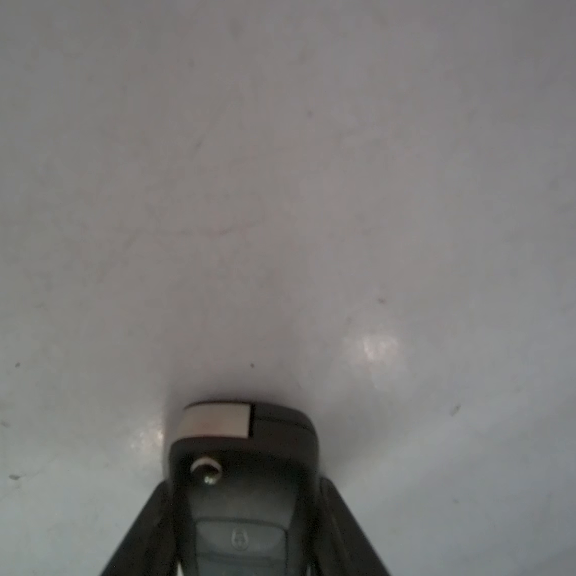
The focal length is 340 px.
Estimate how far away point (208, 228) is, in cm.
6.5
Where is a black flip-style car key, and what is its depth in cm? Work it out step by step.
Location: (243, 448)
Edges: (172, 505), (315, 505)
Size in the image = 315 - 172 = 143 px
Actual size ≈ 3.0 cm
Distance from the camera = focal length * actual size / size in the image = 340 * 3.0 / 143 = 7.1 cm
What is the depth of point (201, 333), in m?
0.074
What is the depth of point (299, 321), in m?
0.073
